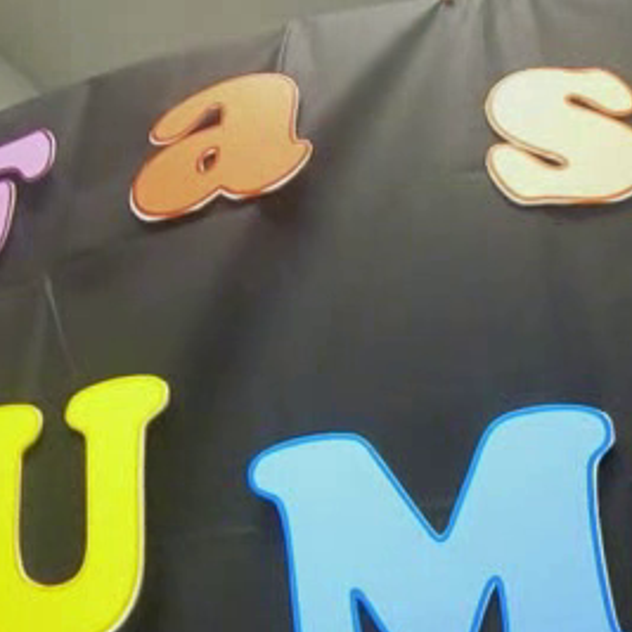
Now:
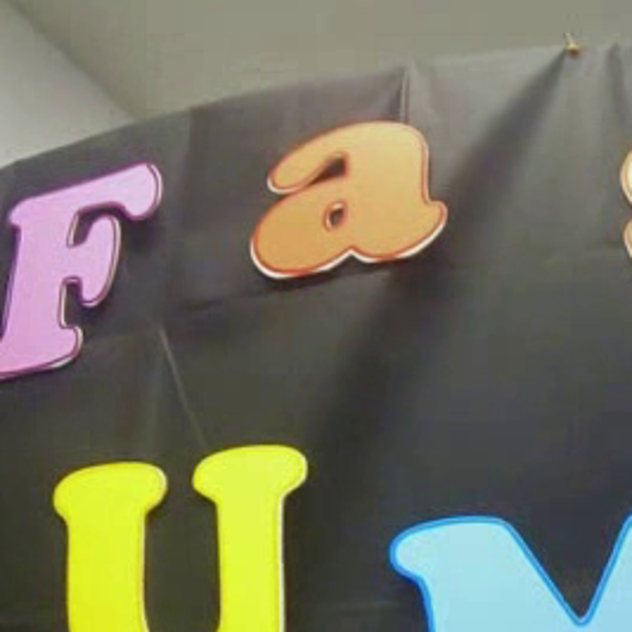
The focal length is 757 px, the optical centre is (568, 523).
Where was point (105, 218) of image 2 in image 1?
[3, 182]
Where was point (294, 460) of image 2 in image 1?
[157, 388]
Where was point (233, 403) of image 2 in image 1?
[106, 341]
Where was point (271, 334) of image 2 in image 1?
[144, 274]
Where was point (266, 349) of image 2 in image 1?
[139, 288]
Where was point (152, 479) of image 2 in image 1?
[30, 418]
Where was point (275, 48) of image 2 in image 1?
[193, 31]
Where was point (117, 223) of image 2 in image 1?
[13, 186]
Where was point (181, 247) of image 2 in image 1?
[69, 202]
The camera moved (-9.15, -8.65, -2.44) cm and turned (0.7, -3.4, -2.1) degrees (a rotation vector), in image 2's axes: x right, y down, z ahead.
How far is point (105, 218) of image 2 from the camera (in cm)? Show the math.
Same point in image 1: (3, 182)
Lens distortion: too large to triangulate
Depth ≈ 75.0 cm
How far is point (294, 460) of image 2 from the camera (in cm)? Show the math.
Same point in image 1: (157, 388)
Lens distortion: too large to triangulate
Depth ≈ 72.9 cm
